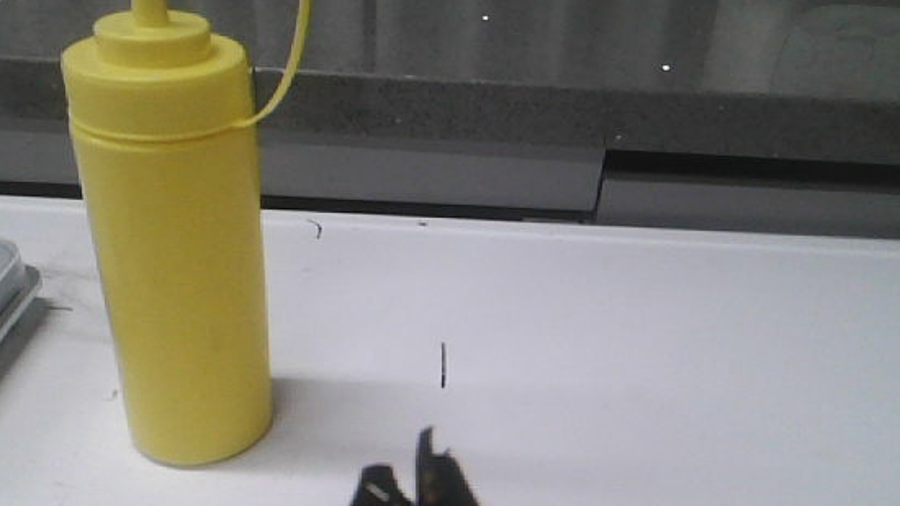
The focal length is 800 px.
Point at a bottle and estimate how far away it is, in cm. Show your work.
Location: (161, 89)
Endpoints: (87, 206), (259, 185)
Span in pixels = √((259 - 87)² + (206 - 185)²) = 173 px
Physical span ≈ 6.0 cm
Depth = focal length × physical span / span in pixels = 800 × 6.0 / 173 = 27.7 cm
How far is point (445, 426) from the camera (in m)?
0.367
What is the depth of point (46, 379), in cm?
38.4
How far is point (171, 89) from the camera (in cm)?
25.6
